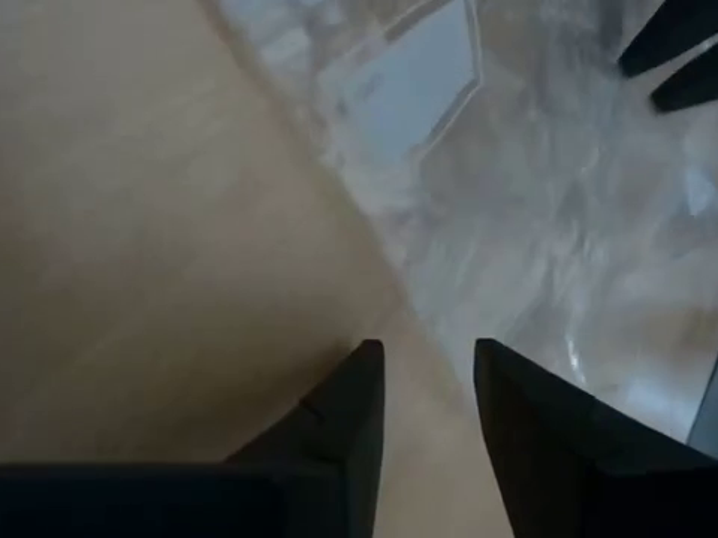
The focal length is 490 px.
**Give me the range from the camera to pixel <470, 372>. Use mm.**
Pixel <470, 372> sits about 141 millimetres away.

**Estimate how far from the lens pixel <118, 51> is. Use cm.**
The camera is 7 centimetres from pixel <118, 51>.

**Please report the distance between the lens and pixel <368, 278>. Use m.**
Looks like 0.11 metres.

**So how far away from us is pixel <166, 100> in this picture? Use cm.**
It's about 7 centimetres away.

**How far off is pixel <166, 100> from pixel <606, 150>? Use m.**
roughly 0.17 metres

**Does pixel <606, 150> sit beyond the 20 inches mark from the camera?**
No.

